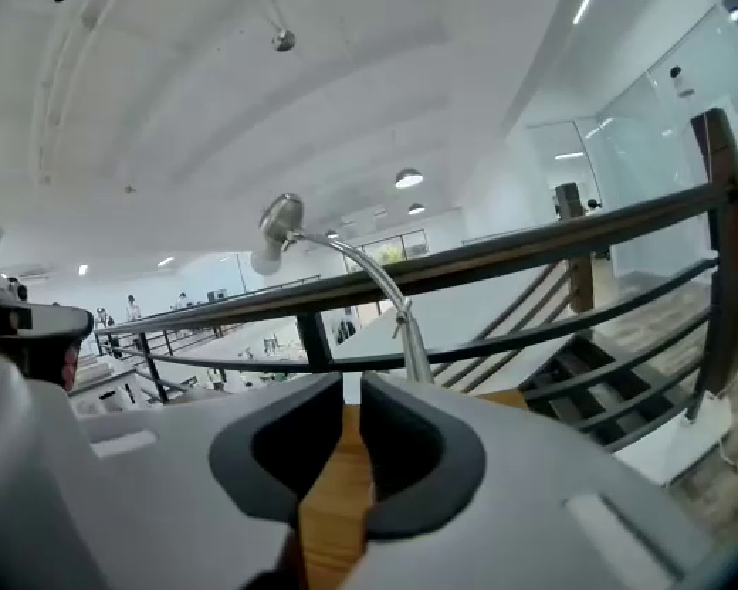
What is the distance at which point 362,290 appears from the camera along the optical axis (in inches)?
18.58

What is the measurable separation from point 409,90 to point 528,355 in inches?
155.12

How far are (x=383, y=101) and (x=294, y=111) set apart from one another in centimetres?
146.7

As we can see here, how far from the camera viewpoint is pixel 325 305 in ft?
1.67

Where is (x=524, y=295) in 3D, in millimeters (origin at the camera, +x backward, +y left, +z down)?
(-1692, -1373, 34)

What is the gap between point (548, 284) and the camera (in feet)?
5.31

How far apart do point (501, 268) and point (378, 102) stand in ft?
12.61

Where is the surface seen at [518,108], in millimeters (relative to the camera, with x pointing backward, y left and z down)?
(-1467, -1571, -1843)

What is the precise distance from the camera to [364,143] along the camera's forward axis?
3.77 m

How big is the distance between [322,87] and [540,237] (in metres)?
3.52

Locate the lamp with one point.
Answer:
(376, 277)

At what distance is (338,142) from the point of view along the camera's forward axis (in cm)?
359.0

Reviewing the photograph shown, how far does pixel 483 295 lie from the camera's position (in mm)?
1804

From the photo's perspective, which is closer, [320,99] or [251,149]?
[320,99]

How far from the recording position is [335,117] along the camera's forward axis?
2.88 metres

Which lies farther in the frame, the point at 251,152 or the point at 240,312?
the point at 251,152

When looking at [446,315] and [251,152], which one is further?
[251,152]

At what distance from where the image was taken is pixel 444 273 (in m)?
0.42
